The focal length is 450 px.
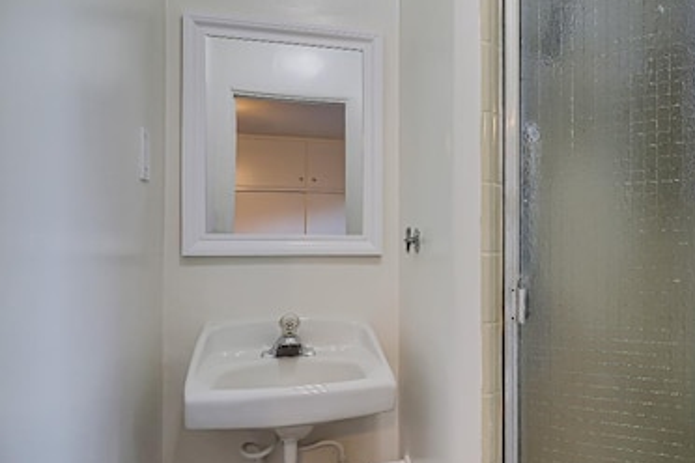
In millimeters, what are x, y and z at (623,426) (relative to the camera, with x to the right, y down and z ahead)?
(646, 454, 984)

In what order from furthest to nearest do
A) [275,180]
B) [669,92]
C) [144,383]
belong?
[275,180] → [144,383] → [669,92]

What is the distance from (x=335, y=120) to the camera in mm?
1513

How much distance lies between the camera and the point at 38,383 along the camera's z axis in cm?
63

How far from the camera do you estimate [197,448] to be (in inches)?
57.0

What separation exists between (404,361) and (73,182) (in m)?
1.09

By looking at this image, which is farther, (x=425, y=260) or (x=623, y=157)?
(x=425, y=260)

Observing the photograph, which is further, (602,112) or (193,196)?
(193,196)

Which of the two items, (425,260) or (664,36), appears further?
(425,260)

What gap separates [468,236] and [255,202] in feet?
2.40

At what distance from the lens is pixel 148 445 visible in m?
1.26

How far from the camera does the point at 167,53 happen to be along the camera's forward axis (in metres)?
1.43

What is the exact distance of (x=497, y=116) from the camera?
3.50 feet

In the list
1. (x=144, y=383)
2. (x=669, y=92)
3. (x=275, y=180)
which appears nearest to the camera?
(x=669, y=92)

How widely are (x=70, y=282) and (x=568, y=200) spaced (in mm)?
1022

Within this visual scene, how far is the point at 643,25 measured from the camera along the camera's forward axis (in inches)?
37.1

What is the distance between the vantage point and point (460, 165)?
3.45ft

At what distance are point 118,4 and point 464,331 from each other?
1.04m

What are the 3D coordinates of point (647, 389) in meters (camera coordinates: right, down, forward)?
(0.68, 0.36, 0.95)

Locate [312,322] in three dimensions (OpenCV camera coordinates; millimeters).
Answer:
(-101, 294, 1476)

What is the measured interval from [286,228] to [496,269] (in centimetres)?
71

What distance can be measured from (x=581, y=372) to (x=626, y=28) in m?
0.81

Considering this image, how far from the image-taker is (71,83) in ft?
2.41
